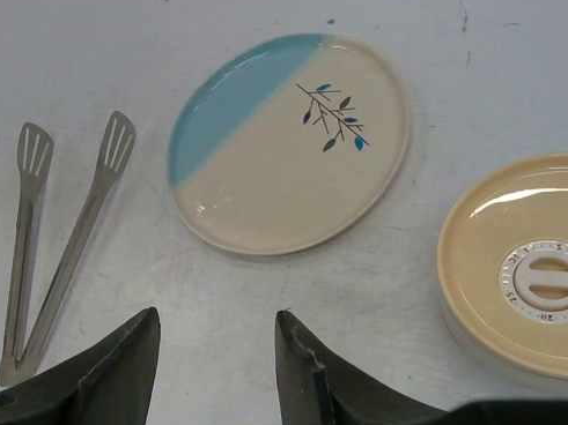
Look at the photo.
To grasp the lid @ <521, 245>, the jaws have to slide right.
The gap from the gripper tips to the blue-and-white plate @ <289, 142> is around 262 millimeters.
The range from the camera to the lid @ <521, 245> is 229 millimeters.
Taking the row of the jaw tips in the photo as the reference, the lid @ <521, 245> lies above it.
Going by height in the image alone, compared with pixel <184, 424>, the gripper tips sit higher.
